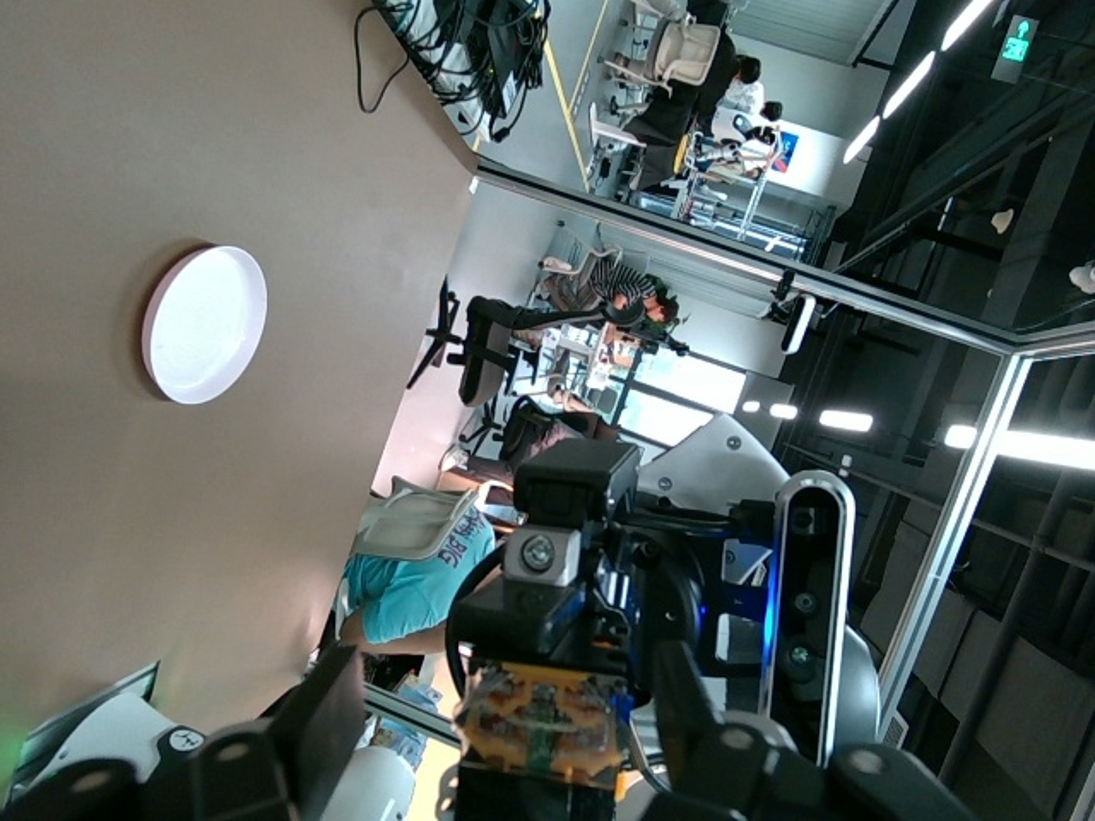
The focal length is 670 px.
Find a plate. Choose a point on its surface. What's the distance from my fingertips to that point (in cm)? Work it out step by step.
Where the fingertips would meet: at (511, 668), depth ~ 16.4 cm
Plate: at (207, 308), depth ~ 74.7 cm
Ahead = object depth - fingertip depth = 74.7 - 16.4 = 58.3 cm
Right of the fingertips ~ -38.1 cm
Down from the fingertips ~ -18.6 cm
Straight-line distance = sqrt(ahead**2 + right**2 + down**2) = sqrt(58.3**2 + (-38.1)**2 + (-18.6)**2) = 72.1 cm
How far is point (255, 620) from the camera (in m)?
1.163
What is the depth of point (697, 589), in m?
0.295
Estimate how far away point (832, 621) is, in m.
0.272
